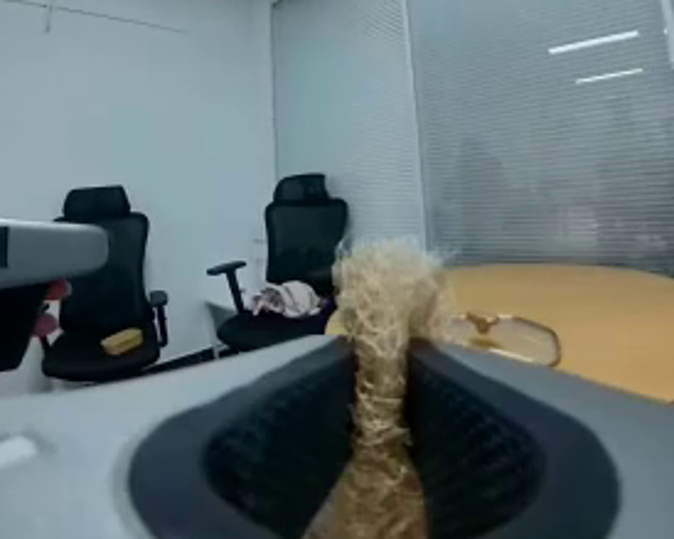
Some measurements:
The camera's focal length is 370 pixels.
Looking at this photo, what's the depth of the spot at (183, 87)?
[A] 51 cm
[B] 401 cm
[C] 102 cm
[D] 202 cm

[D] 202 cm

Looking at this photo, what's the depth of the spot at (50, 15)?
[A] 42 cm
[B] 63 cm
[C] 96 cm
[D] 146 cm

[D] 146 cm

Looking at this photo, what's the depth of the spot at (542, 62)?
[A] 180 cm
[B] 112 cm

[B] 112 cm

Looking at this photo, what's the depth of the spot at (544, 291)?
[A] 51 cm
[B] 99 cm

[B] 99 cm

Looking at this photo, what's the depth of the spot at (180, 45)?
[A] 94 cm
[B] 45 cm
[C] 196 cm

[C] 196 cm

Looking at this photo, what's the depth of the spot at (254, 276)?
[A] 253 cm
[B] 62 cm
[C] 158 cm
[D] 99 cm

[A] 253 cm

Does the spot at (190, 237) lie beyond 100 cm of the camera?
[A] No
[B] Yes

[B] Yes

